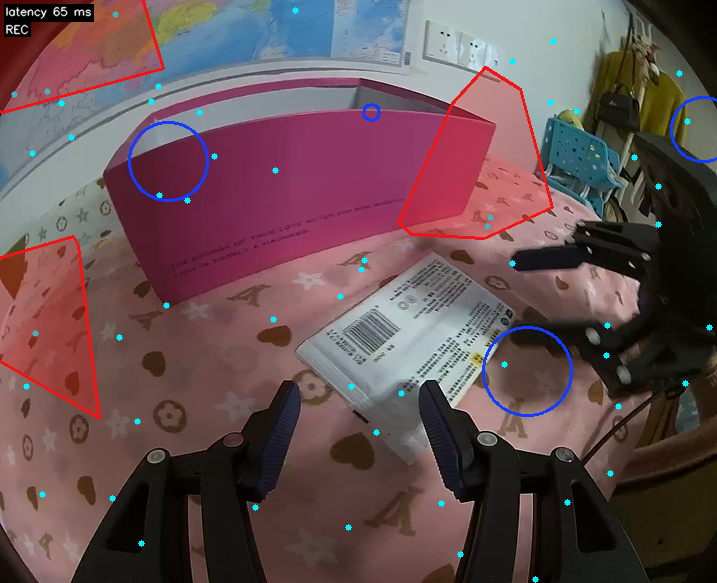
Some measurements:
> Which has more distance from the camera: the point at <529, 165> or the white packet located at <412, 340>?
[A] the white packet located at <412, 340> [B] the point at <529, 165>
B
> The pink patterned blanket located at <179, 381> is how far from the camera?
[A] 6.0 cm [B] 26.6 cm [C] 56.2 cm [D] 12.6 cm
D
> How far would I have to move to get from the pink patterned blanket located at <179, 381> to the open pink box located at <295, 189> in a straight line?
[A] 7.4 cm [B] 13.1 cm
B
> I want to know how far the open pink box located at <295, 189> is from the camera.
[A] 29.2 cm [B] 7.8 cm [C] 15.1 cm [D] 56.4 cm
C
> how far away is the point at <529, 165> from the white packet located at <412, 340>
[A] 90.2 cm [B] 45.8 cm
A
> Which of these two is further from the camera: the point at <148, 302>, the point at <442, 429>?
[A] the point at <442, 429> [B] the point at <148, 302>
B
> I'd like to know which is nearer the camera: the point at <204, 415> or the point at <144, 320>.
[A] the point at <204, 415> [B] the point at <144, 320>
A
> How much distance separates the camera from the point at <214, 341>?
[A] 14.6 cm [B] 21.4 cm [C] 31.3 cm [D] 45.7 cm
A
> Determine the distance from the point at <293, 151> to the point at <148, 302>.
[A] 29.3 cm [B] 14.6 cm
B
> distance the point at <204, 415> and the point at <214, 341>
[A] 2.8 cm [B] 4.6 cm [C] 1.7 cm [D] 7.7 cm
B
